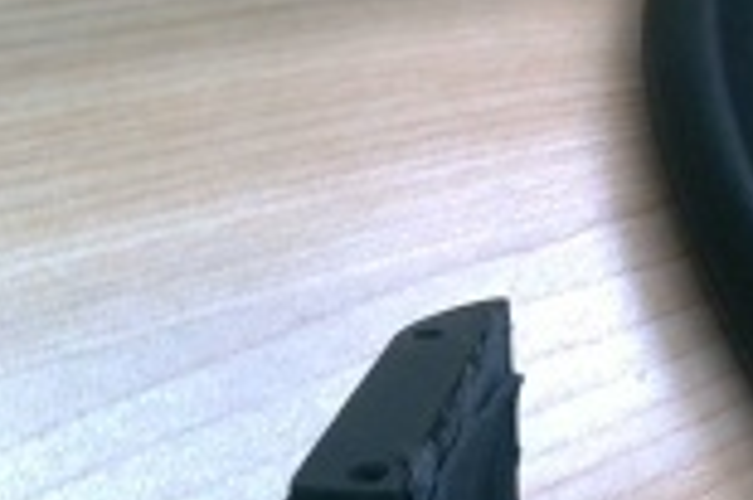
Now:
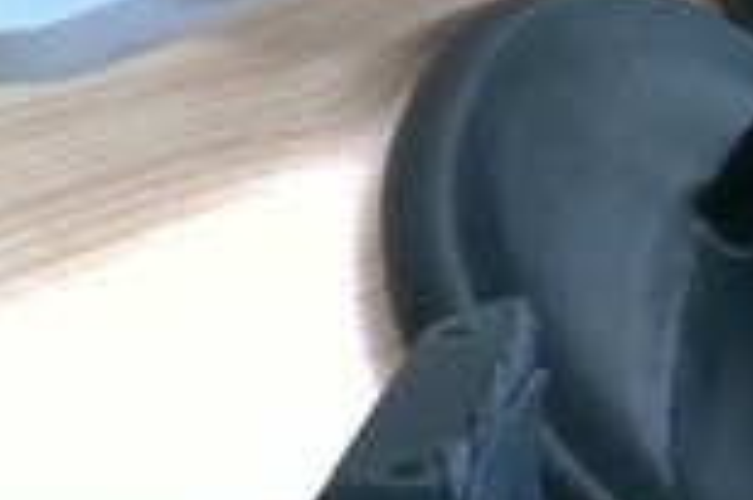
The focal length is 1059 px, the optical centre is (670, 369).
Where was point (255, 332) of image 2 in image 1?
[555, 95]
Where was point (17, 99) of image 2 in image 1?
out of view
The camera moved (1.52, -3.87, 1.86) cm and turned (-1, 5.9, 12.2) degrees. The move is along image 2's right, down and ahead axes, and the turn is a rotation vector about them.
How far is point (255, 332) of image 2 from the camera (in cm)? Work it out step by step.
In image 1: (555, 95)
Lens distortion: small
With the camera's turn undone = (555, 95) rotated by (1, -5.9, -12.2) degrees = (384, 113)
Parallax in y = 113 − 332 = -219 px
Pixels from centre = 113 − 369 = -256 px
Depth = (focal length × move down − pixels from centre × move ahead) ÷ parallax = (1059 × (-3.87) − (-256) × 1.86) ÷ (-219) = (-4098.33 − (-476.16)) ÷ (-219) = -3622.17 ÷ (-219) = 16.5 cm
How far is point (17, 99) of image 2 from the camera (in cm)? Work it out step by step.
In image 1: out of view, so can't triangulate
Depth ≈ 16.4 cm
